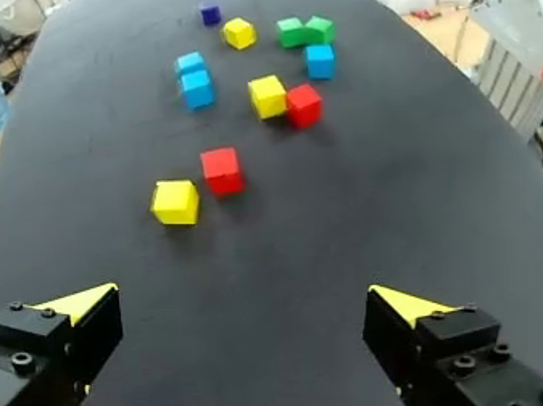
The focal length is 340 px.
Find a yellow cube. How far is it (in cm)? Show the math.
Pixel: (178, 198)
Endpoints: (152, 203), (197, 203)
Size in the image = 197 − 152 = 45 px
Actual size ≈ 4.1 cm
Distance = focal length × actual size ÷ size in the image = 340 × 4.1 ÷ 45 = 31.0 cm
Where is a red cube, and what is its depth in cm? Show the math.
Pixel: (219, 163)
Endpoints: (217, 150), (227, 194)
Size in the image = √((227 − 217)² + (194 − 150)²) = 45 px
Actual size ≈ 4.3 cm
Distance = focal length × actual size ÷ size in the image = 340 × 4.3 ÷ 45 = 32.5 cm
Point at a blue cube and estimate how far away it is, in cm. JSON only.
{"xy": [319, 58], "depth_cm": 38.5}
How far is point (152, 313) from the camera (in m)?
0.267
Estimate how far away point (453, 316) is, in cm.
7.1
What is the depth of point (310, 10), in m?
0.516
